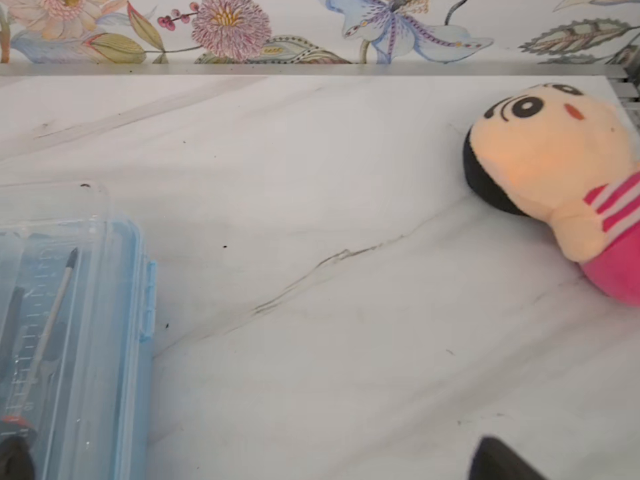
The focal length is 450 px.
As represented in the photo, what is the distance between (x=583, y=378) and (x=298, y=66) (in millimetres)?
391

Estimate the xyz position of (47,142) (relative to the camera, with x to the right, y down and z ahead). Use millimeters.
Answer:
(-281, -94, 417)

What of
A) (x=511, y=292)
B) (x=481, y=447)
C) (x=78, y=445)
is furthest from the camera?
(x=511, y=292)

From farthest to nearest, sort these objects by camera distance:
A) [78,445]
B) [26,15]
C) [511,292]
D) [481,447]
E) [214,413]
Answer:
[26,15] → [511,292] → [214,413] → [78,445] → [481,447]

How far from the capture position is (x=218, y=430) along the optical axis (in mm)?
303

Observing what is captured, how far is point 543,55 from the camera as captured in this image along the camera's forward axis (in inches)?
21.69

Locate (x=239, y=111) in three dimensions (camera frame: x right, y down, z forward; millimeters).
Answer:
(-88, -128, 460)

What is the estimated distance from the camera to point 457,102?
0.49m

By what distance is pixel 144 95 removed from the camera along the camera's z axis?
46.3 centimetres

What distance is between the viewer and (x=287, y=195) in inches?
16.11

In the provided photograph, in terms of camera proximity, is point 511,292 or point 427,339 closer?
point 427,339

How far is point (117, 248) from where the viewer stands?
27.3 cm

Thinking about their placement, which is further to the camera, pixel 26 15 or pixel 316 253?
pixel 26 15

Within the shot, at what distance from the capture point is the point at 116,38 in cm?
48.7

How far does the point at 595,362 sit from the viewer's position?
0.36m

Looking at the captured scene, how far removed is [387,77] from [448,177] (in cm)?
13.9

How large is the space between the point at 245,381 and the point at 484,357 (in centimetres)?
17.2

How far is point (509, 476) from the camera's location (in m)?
0.09

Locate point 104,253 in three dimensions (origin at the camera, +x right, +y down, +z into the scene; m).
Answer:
(-0.137, 0.008, 0.266)

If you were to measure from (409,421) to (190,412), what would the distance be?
14.9 cm

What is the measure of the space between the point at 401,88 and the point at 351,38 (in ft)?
0.27

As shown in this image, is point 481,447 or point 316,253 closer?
point 481,447

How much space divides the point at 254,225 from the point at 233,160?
75mm
